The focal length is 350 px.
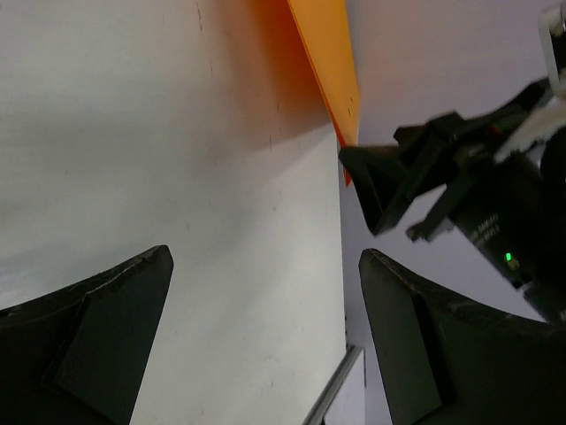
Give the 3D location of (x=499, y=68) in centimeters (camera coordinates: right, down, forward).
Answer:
(29.9, -19.7, 46.1)

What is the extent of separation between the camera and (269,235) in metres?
0.369

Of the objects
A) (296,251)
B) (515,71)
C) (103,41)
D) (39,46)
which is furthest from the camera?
(515,71)

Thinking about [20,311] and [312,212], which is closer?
[20,311]

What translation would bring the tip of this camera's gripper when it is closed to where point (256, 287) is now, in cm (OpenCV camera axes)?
(-1.4, 5.6, 20.4)

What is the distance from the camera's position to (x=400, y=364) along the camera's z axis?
0.101m

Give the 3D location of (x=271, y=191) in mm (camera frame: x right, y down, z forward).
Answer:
(-5, -26, 369)

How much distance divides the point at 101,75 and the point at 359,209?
0.468 m

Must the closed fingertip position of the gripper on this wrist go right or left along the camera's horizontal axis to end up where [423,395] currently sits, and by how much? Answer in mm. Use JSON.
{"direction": "right", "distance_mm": 42}

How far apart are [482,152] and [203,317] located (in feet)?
0.755

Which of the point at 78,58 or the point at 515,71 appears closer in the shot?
the point at 78,58

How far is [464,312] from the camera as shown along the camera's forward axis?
0.077 metres

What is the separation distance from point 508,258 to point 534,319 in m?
0.437

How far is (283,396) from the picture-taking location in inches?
16.24

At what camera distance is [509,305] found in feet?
1.726

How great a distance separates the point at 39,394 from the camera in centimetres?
7.1

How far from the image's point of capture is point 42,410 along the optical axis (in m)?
0.074

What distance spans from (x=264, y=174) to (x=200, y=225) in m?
0.105

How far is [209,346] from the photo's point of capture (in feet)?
0.963

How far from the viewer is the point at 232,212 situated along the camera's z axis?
12.28 inches

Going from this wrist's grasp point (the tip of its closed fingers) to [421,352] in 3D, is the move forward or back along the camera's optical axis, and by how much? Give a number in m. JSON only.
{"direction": "back", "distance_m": 0.063}

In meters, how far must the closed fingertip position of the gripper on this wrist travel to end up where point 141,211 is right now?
0.117

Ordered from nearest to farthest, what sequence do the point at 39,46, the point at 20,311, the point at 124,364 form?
the point at 20,311
the point at 124,364
the point at 39,46

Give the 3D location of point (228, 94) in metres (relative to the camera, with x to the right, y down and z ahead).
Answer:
(-0.041, -0.105, 0.300)

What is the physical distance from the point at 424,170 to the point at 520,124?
51 millimetres

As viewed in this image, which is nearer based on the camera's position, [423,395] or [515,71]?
[423,395]

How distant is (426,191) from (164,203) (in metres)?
0.174
